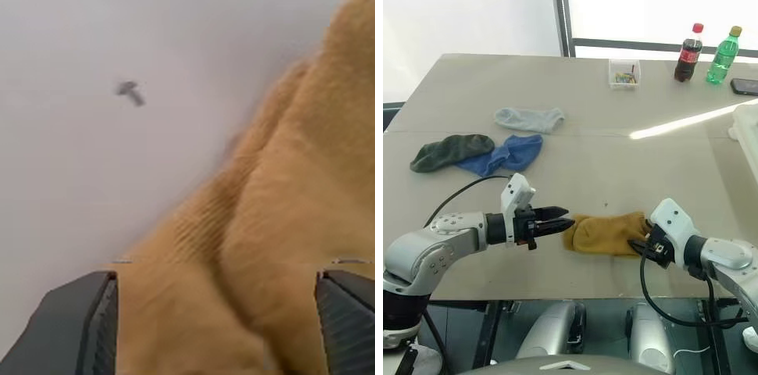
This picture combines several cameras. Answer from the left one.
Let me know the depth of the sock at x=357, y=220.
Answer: Approx. 7.0 in.
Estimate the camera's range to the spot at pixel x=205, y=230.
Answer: Approx. 6.2 in.
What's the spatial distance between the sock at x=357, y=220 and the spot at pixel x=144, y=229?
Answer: Approx. 2.5 in.
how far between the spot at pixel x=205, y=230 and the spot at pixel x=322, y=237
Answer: Approx. 1.2 in.
